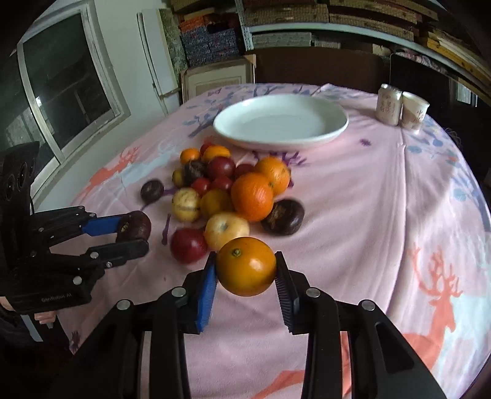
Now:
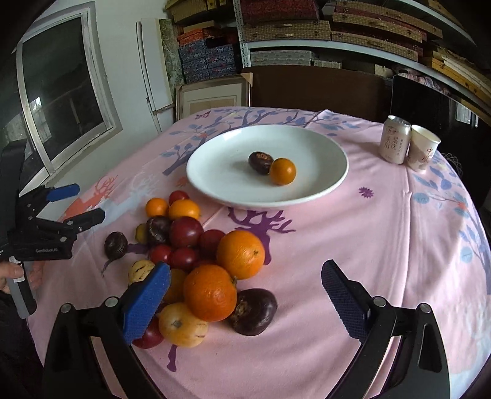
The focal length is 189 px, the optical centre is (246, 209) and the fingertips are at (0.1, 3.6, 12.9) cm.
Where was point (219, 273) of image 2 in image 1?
[260, 178]
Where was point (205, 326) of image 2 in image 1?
[247, 228]
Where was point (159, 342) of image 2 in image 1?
[204, 253]
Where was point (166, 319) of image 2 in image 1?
[214, 224]
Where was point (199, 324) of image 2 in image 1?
[243, 225]
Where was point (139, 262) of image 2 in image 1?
[181, 191]
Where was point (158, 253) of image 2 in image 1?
[198, 184]
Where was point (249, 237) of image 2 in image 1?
[277, 161]
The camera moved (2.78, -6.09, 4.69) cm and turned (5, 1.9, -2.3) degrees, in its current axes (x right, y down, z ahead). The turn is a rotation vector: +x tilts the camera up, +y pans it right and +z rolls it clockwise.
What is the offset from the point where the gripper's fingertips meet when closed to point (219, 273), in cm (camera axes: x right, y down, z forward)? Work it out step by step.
In image 1: (260, 178)
Lens distortion: small
With the camera's turn undone = (260, 178) rotated by (-5, -1.9, 2.3) degrees = (254, 195)
Disparity in y = 195 - 273 = -78 px
Pixels from centre = 195 - 209 = -14 px
Depth = (focal length * move down - pixels from centre * move ahead) / disparity = (189 * (-6.09) - (-14) * 4.69) / (-78) = (-1151.01 - (-65.66)) / (-78) = -1085.35 / (-78) = 13.9 cm
Right of the camera: about -2.1 cm
Down from the camera: about 4.9 cm
Offset = (right, down, depth) - fingertips = (-2.1, 4.9, 13.9) - (0.1, 3.6, 12.9) = (-2.2, 1.3, 1.0) cm
Would the fingertips close on that exact spot? maybe
